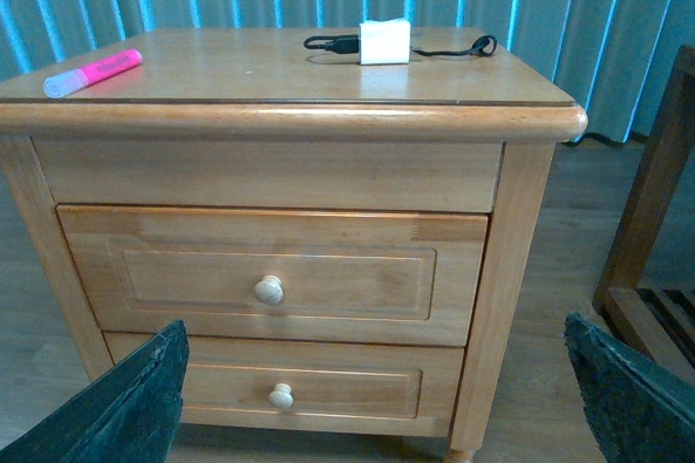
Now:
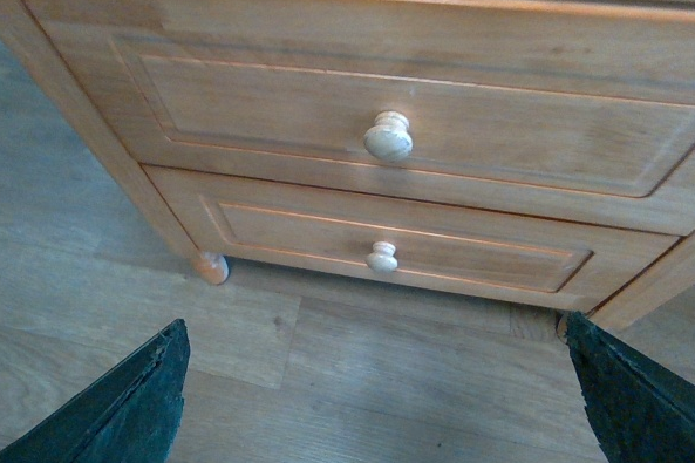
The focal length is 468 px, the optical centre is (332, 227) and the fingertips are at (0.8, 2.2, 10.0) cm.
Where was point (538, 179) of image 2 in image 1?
[365, 314]
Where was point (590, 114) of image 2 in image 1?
[373, 267]
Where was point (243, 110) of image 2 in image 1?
[182, 282]
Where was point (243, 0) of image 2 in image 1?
[187, 217]
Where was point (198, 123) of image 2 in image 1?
[152, 294]
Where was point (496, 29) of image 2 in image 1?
[312, 225]
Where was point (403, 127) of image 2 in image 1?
[277, 283]
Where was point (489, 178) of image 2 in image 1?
[336, 316]
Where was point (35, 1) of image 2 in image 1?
[68, 223]
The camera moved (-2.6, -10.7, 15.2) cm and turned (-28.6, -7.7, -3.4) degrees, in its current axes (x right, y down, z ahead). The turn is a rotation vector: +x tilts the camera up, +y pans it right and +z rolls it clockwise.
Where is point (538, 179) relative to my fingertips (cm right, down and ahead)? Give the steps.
Same point in image 1: (365, 314)
Lens distortion: small
Corrected for the turn = (365, 314) rotated by (28.6, 7.7, 3.4) degrees = (434, 77)
Disparity in x = 434 − 538 = -104 px
Pixels from centre = 434 − 332 = 102 px
Depth = (focal length × move right − pixels from centre × move ahead) / disparity = (468 × (-2.6) − 102 × 15.2) / (-104) = (-1216.8 − 1550.4) / (-104) = -2767.2 / (-104) = 26.6 cm
Right of the camera = (x − centre x) × depth / focal length = (538 − 332) × 26.6 / 468 = 11.7 cm
Down from the camera = (y − centre y) × depth / focal length = (179 − 227) × 26.6 / 468 = -2.7 cm
From the fingertips = (right, down, depth) − fingertips = (11.7, -2.7, 26.6) − (0.8, 2.2, 10.0) = (10.9, -4.9, 16.6) cm
Is that point where the fingertips would close? no
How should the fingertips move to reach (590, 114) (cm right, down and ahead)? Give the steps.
Same point in image 1: (373, 267)
Lens distortion: small
Corrected for the turn = (373, 267) rotated by (28.6, 7.7, 3.4) degrees = (450, 24)
Disparity in x = 450 − 590 = -140 px
Pixels from centre = 450 − 332 = 118 px
Depth = (focal length × move right − pixels from centre × move ahead) / disparity = (468 × (-2.6) − 118 × 15.2) / (-140) = (-1216.8 − 1793.6) / (-140) = -3010.4 / (-140) = 21.5 cm
Right of the camera ≈ 12.0 cm
Down from the camera ≈ -5.3 cm
From the fingertips = (right, down, depth) − fingertips = (12.0, -5.3, 21.5) − (0.8, 2.2, 10.0) = (11.2, -7.5, 11.5) cm
Is that point where the fingertips would close? no
